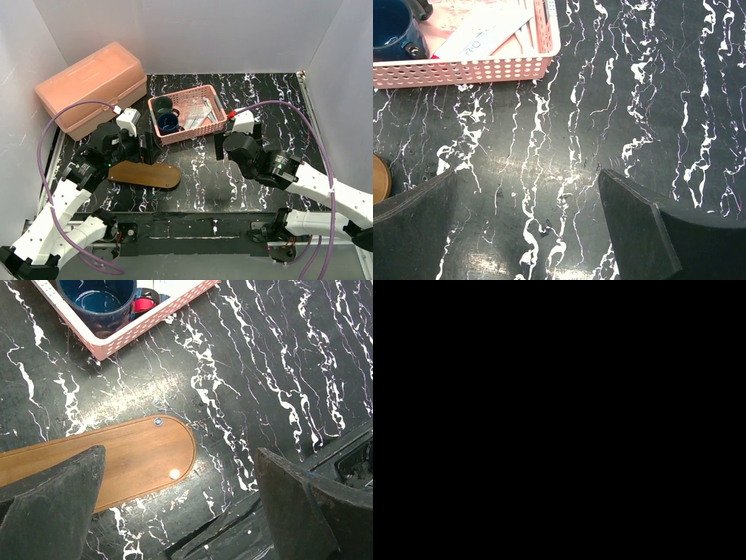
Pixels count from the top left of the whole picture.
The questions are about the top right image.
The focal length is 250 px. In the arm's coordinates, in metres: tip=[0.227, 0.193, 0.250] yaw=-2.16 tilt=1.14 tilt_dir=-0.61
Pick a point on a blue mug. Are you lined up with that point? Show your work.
Blue mug: pixel (381, 26)
Where the gripper would land if lowered straight down: (516, 196)
Gap right in the image ~ -0.206 m
Gap up in the image ~ 0.247 m
Image right, in the arm's axes = (cos(yaw), sin(yaw)) = (cos(-2.16), sin(-2.16)) = (-0.556, -0.831)
Image up, in the arm's axes = (-sin(yaw), cos(yaw)) = (0.831, -0.556)
Move = gap right * image right + gap up * image up = -0.206 * (-0.556, -0.831) + 0.247 * (0.831, -0.556) = (0.320, 0.034) m
Goal = tip + move = (0.227, 0.193) + (0.320, 0.034) = (0.547, 0.227) m
Length of the move = sqrt(0.320**2 + 0.034**2) = 0.322 m
Lined up (within 0.02 m)? 0.322 >= 0.02, so no
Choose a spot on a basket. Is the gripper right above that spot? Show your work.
Basket: pixel (459, 69)
Where the gripper would land if lowered straight down: (516, 196)
Gap right in the image ~ -0.083 m
Gap up in the image ~ 0.173 m
Image right, in the arm's axes = (cos(yaw), sin(yaw)) = (cos(-2.16), sin(-2.16)) = (-0.556, -0.831)
Image up, in the arm's axes = (-sin(yaw), cos(yaw)) = (0.831, -0.556)
Move = gap right * image right + gap up * image up = -0.083 * (-0.556, -0.831) + 0.173 * (0.831, -0.556) = (0.190, -0.027) m
Goal = tip + move = (0.227, 0.193) + (0.190, -0.027) = (0.417, 0.166) m
Length of the move = sqrt(0.190**2 + (-0.027)**2) = 0.192 m
Lined up (within 0.02 m)? 0.192 >= 0.02, so no
